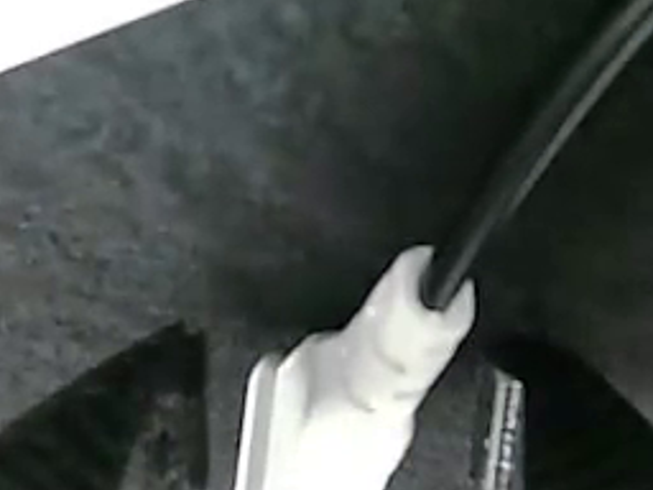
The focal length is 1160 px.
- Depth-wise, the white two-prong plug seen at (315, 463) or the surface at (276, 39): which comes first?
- The surface at (276, 39)
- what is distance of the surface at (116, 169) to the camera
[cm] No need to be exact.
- Approximately 11 cm
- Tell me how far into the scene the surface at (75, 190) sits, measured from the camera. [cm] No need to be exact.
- Approximately 11 cm
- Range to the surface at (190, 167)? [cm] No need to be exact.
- Approximately 11 cm
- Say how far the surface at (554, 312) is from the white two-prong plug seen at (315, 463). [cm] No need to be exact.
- Approximately 3 cm
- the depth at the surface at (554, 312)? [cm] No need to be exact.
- Approximately 12 cm
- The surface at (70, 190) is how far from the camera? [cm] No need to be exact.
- Approximately 11 cm
